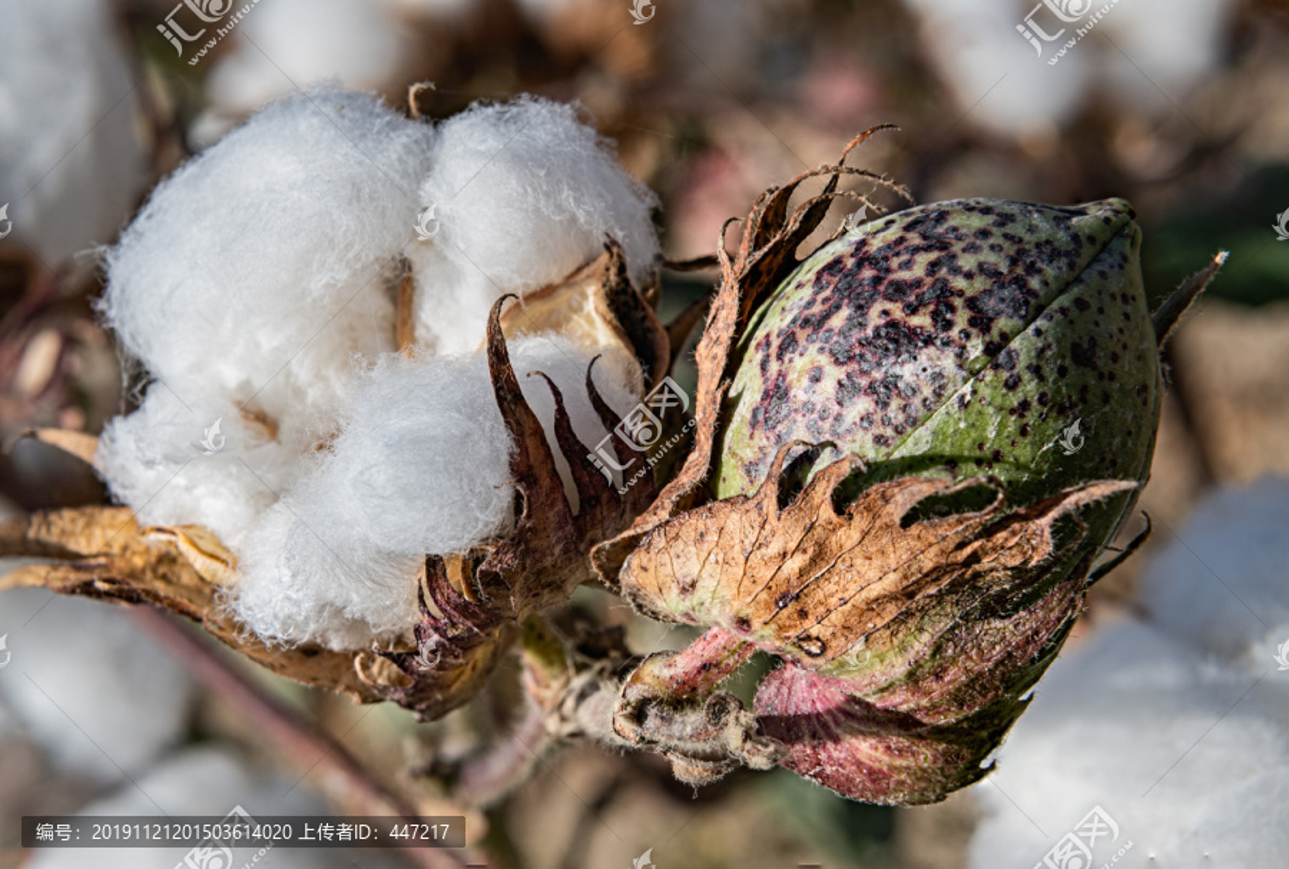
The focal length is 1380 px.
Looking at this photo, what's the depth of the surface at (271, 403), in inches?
5.4

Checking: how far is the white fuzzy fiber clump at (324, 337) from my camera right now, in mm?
136

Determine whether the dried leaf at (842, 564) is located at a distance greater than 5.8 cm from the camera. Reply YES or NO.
YES.

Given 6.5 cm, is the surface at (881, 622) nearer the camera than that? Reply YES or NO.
NO.

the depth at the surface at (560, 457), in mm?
126

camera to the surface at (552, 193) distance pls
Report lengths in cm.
13.4

